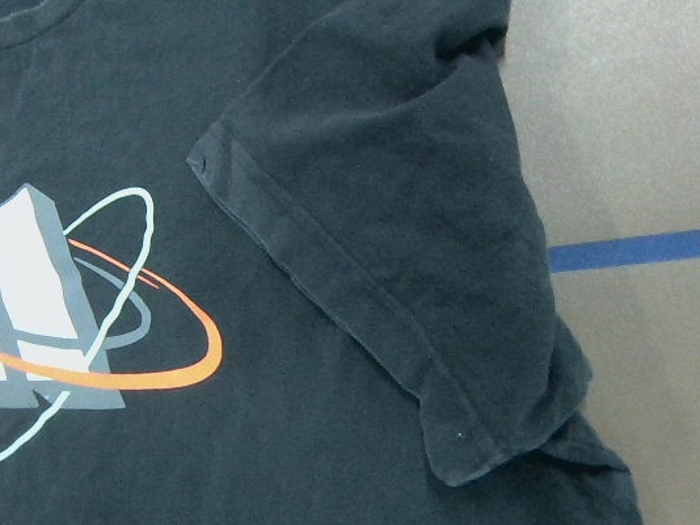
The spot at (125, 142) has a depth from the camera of 29.6 cm.
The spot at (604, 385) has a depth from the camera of 22.4 cm.
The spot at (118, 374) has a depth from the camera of 28.4 cm.
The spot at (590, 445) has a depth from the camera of 21.5 cm.
